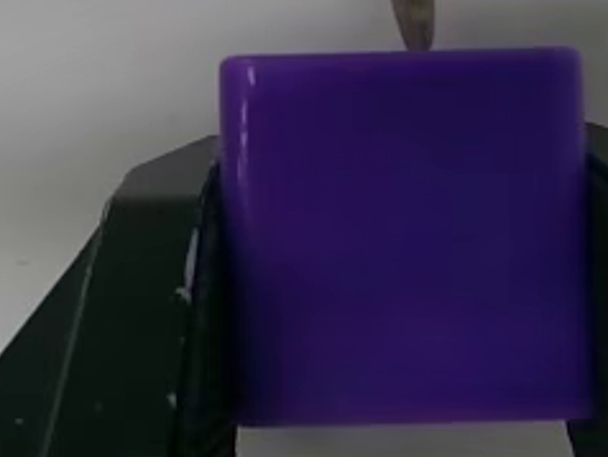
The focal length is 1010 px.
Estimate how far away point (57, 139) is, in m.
0.102
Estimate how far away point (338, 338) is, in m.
0.076
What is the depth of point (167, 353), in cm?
6.4
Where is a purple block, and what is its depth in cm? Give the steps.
Pixel: (404, 231)
Opposite edges: (400, 52), (410, 422)
Apparent span = sqrt((410 - 400)^2 + (422 - 52)^2) = 370 px
Real span: about 2.8 cm
Distance = focal length * real span / apparent span = 1010 * 2.8 / 370 = 7.6 cm
